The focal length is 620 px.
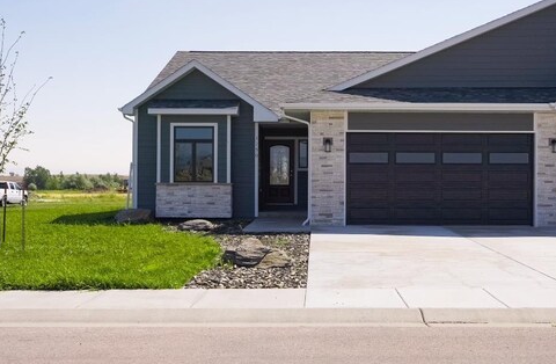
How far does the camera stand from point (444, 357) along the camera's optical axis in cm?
580

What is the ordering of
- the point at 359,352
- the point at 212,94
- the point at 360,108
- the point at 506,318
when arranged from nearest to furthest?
the point at 359,352
the point at 506,318
the point at 360,108
the point at 212,94

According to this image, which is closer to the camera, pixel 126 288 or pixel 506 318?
pixel 506 318

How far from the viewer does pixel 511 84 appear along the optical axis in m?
17.2

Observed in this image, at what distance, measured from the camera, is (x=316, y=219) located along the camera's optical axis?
54.7 ft

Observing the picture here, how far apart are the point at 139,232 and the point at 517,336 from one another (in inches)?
418

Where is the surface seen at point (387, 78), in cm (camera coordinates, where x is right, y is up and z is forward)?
(311, 295, 1748)

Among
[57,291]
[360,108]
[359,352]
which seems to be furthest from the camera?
[360,108]

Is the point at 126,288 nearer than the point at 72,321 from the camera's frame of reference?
No

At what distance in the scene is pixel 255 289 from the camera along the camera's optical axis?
8892 millimetres

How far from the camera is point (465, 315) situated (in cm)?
731

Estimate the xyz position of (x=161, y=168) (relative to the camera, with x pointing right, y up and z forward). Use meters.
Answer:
(-3.47, 0.40, 18.84)

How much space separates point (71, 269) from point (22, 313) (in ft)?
7.26

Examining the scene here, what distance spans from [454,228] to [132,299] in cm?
981

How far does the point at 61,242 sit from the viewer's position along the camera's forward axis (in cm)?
1341

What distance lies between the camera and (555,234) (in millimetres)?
14657

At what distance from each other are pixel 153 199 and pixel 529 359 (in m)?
14.9

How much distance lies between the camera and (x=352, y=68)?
21.8 m

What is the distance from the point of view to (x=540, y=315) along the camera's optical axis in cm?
727

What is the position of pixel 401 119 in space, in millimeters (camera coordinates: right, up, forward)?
(3273, 1644, 16324)

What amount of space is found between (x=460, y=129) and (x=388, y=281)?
818 centimetres

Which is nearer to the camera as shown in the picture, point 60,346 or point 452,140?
point 60,346

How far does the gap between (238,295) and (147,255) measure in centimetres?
356
